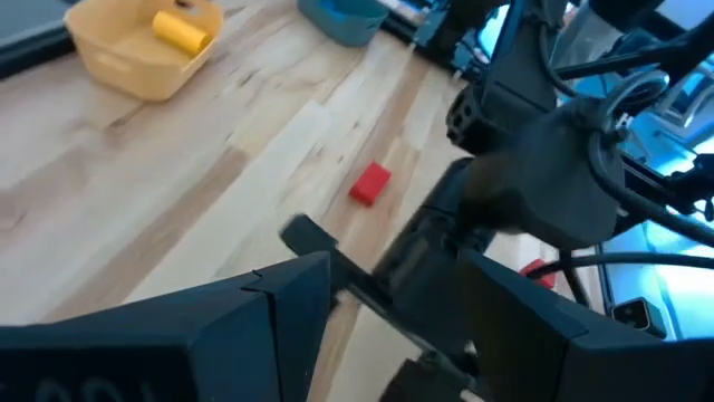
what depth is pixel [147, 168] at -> It's about 34.4 centimeters away.
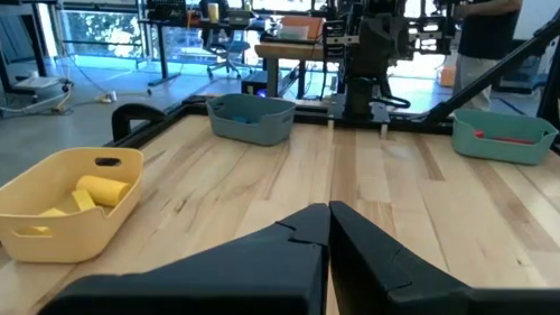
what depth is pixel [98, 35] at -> It's about 464.7 centimeters away.
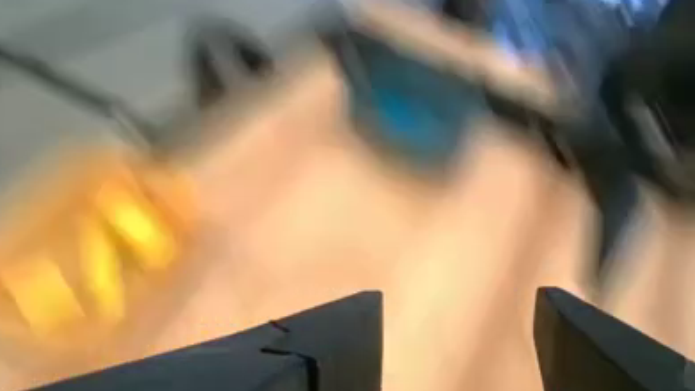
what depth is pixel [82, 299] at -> It's about 40.8 centimeters away.
